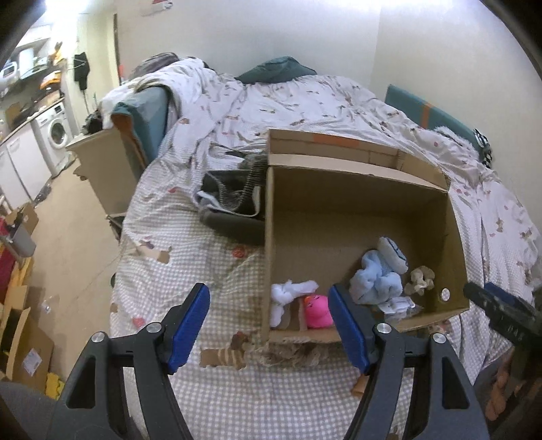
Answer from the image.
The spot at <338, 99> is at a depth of 40.8 inches.
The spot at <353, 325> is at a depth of 3.0 inches.
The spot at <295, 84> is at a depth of 42.5 inches.
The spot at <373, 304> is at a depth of 10.0 inches.
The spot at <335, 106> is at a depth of 37.7 inches.
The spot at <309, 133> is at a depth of 14.5 inches.
